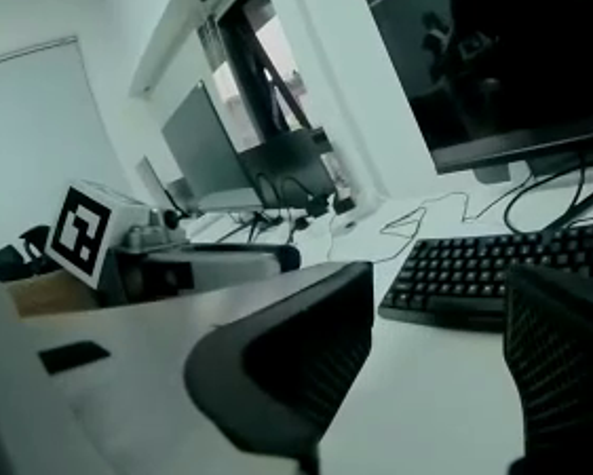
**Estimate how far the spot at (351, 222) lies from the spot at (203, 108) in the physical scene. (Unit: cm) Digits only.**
50

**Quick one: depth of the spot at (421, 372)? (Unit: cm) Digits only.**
34

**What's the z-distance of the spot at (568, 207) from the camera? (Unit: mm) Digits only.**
330

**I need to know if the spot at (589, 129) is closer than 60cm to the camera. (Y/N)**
Y

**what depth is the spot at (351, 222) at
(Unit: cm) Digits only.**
81

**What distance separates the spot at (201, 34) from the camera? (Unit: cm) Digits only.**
157

